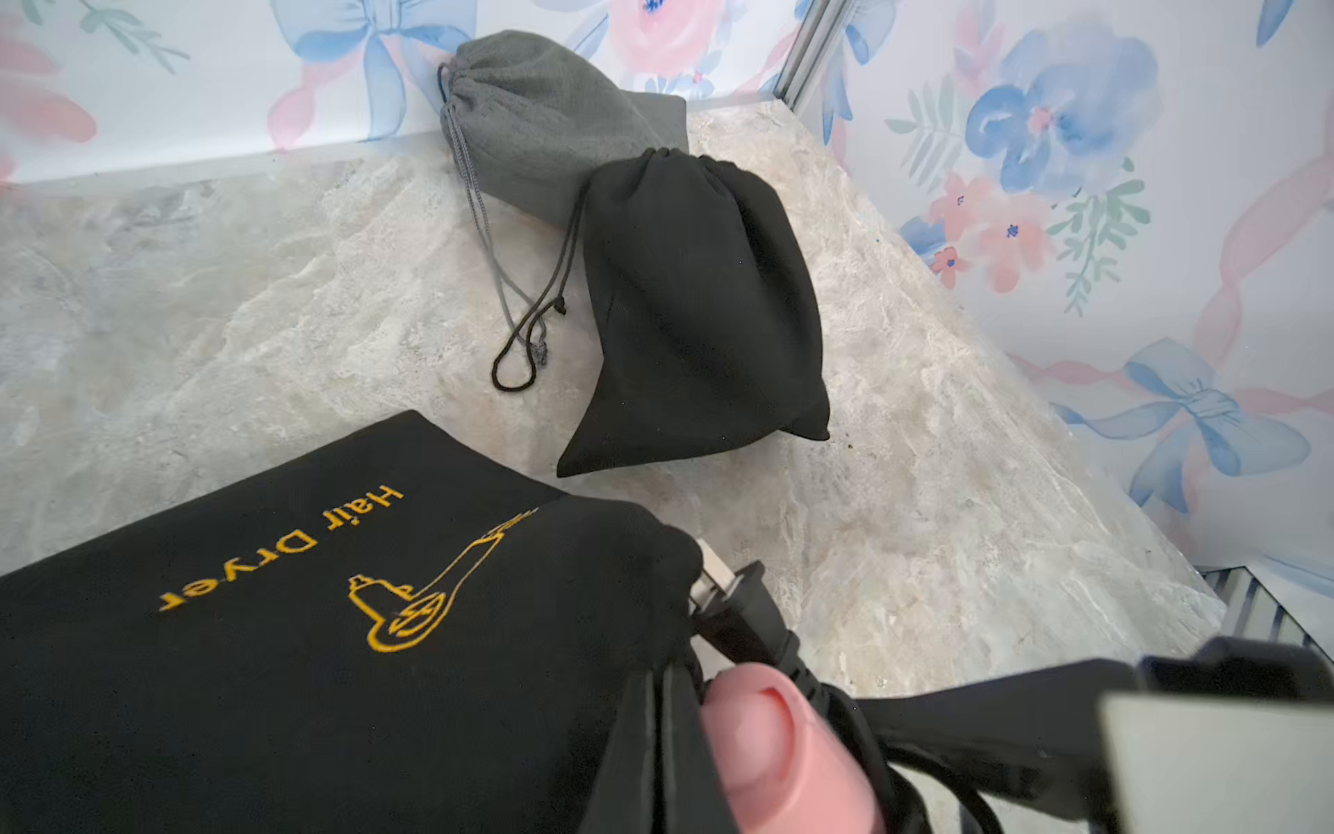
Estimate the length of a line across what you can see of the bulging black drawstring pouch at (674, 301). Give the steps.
Physical span ≈ 17.5 cm
Edges: (654, 151), (696, 455)
Span in the image = √((696 − 654)² + (455 − 151)²) = 307 px
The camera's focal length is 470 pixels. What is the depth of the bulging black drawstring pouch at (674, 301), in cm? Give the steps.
Depth = focal length × physical span ÷ span in the image = 470 × 17.5 ÷ 307 = 26.8 cm
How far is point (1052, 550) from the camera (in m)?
0.41
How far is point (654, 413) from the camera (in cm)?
27.6
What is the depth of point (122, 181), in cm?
31.2
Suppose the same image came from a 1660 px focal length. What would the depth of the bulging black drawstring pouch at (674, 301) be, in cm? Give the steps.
Depth = focal length × physical span ÷ span in the image = 1660 × 17.5 ÷ 307 = 94.6 cm
